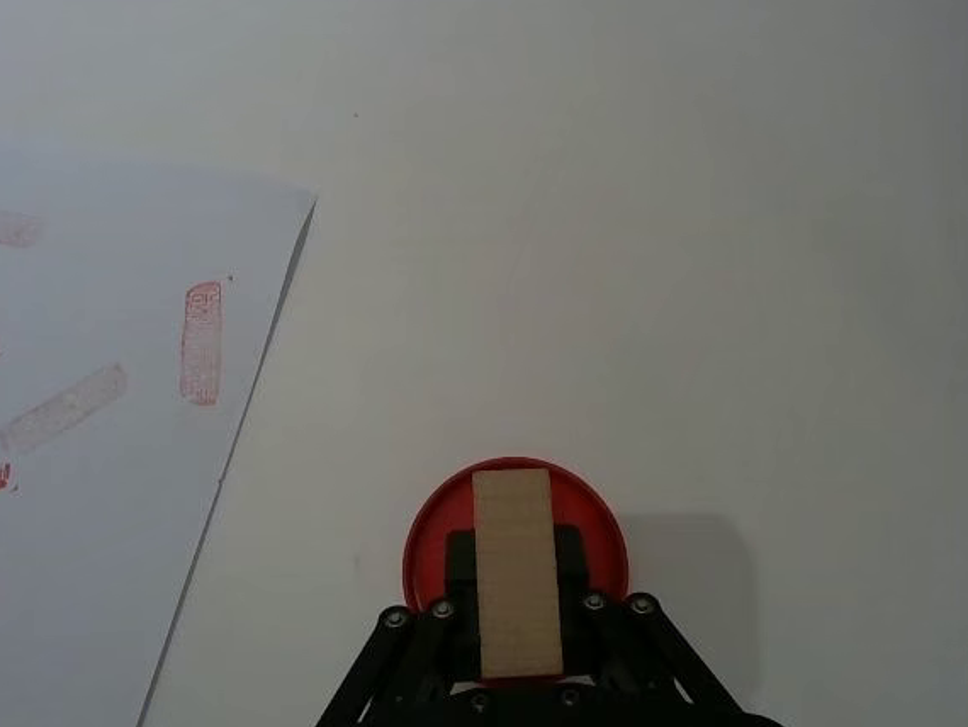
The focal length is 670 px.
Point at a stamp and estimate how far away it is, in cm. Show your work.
Position in the image: (201, 333)
Edge pixels: (198, 405), (203, 282)
Span in pixels = sqrt((203 - 198)^2 + (405 - 282)^2) = 123 px
Actual span: about 4.4 cm
Depth = focal length * actual span / span in pixels = 670 * 4.4 / 123 = 24.0 cm
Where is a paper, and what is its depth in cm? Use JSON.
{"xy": [118, 286], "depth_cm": 23.7}
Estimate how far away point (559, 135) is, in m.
0.256
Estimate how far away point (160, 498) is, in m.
0.219
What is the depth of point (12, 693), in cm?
20.2
